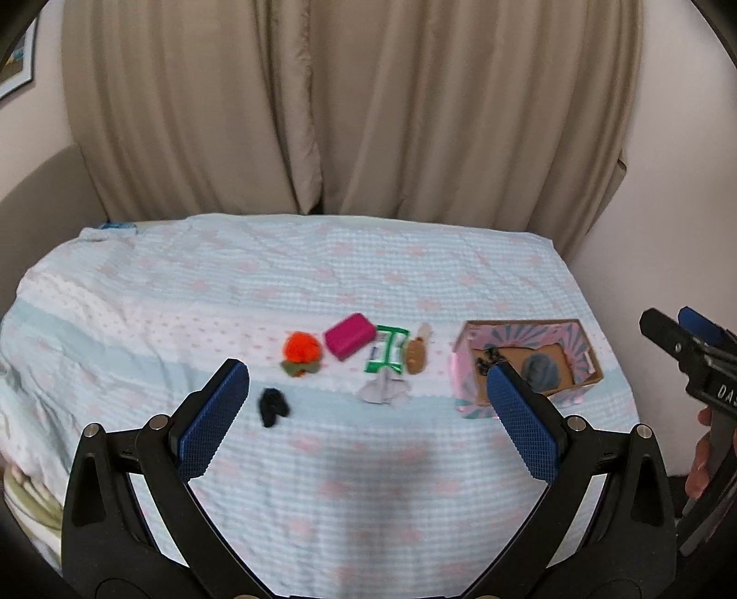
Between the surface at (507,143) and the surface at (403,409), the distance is 777 millimeters.
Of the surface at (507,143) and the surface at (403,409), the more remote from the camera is the surface at (507,143).
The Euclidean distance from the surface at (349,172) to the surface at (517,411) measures 856 millimeters.
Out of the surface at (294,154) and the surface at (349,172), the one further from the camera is the surface at (349,172).
